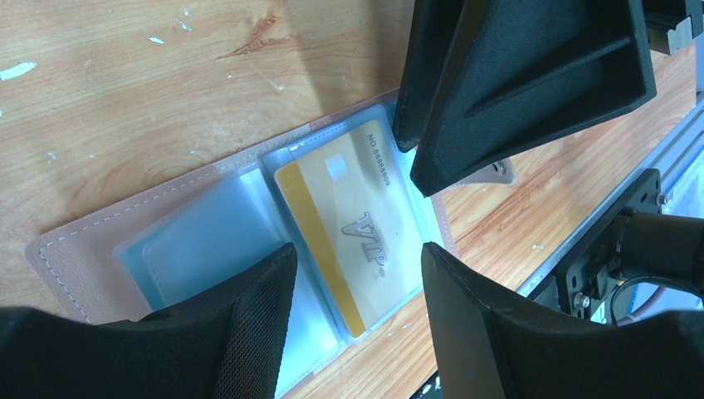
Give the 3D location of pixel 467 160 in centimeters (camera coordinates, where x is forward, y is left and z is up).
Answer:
(13.4, -4.1, 1.6)

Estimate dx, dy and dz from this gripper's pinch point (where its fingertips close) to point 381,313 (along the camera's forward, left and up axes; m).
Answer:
(0.022, -0.012, -0.034)

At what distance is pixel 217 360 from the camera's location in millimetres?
69

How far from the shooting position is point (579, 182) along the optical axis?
29.3 centimetres

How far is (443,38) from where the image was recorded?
14.3 cm

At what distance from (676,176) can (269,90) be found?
50.9 cm

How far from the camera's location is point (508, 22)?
0.342 feet

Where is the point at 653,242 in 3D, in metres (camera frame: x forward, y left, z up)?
(0.294, -0.245, -0.032)

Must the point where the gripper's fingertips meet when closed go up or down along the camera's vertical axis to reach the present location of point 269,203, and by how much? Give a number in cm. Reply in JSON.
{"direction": "up", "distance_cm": 1.8}

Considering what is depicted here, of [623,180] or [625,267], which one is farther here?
[623,180]

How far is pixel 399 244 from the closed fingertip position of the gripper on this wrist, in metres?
0.033

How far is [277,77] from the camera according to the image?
14.3 centimetres

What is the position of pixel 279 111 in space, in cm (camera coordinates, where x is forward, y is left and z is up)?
(14.5, 3.2, 3.7)

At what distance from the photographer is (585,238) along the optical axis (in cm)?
30.7

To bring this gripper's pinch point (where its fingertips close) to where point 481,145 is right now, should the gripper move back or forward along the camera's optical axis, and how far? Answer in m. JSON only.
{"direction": "back", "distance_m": 0.018}

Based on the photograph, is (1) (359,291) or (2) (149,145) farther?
(1) (359,291)

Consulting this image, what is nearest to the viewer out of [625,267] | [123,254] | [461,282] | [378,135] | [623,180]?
[461,282]

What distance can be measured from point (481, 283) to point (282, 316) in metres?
0.070

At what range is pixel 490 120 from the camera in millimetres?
125

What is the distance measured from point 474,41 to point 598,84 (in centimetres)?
5.0

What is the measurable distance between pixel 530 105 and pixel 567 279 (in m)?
0.215

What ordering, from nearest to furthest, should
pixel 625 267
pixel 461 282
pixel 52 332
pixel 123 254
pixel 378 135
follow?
pixel 52 332
pixel 461 282
pixel 123 254
pixel 378 135
pixel 625 267

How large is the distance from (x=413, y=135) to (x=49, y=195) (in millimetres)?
136

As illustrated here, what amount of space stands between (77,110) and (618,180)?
1.323ft

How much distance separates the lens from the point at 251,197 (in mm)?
137

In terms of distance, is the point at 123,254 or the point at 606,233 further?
the point at 606,233

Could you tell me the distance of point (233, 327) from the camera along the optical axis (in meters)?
0.079
